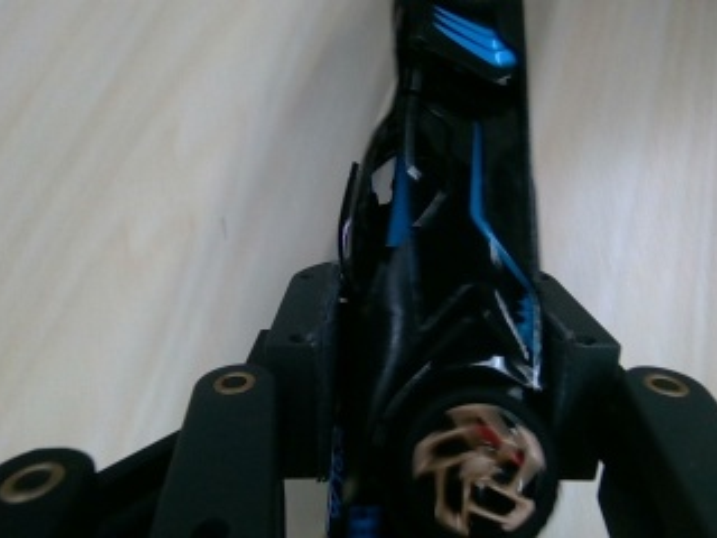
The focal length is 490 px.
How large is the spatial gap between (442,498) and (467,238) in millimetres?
41

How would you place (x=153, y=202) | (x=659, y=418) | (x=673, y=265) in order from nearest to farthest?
(x=659, y=418) < (x=673, y=265) < (x=153, y=202)

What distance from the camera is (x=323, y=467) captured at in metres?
0.077

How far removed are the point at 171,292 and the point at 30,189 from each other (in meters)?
0.069

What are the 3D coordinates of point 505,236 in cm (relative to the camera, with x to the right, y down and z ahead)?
(2.5, -0.6, 8.3)

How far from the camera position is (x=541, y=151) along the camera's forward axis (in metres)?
0.149

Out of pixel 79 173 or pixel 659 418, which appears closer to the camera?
pixel 659 418

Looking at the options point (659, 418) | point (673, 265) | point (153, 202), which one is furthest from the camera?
point (153, 202)

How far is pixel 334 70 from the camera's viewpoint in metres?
0.169

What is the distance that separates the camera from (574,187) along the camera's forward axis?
14.3 cm

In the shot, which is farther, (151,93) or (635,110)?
(151,93)

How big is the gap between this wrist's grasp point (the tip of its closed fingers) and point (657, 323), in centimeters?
6.9

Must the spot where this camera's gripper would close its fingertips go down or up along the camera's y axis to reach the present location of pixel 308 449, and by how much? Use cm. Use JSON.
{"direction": "down", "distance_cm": 2.2}

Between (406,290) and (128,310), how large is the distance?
10.4 cm

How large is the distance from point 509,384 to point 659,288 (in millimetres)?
83

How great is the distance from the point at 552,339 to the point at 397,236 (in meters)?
0.031

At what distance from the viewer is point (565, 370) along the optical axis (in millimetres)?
72

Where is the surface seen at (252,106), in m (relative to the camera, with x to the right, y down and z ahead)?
(-0.037, -0.056, 0.168)

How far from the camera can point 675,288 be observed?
130mm

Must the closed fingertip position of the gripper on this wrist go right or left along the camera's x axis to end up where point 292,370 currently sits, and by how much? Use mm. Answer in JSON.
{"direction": "left", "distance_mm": 24}

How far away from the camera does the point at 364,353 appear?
82mm

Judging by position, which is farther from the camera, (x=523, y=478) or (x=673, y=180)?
(x=673, y=180)

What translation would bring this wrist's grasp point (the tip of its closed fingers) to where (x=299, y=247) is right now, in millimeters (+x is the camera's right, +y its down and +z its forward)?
(-32, -13, 37)

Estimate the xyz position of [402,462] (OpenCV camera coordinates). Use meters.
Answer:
(0.006, 0.028, 0.070)

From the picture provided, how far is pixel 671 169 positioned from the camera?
0.141 m

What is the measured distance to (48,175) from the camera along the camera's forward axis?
170 millimetres

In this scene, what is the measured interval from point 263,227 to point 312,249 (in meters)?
0.018
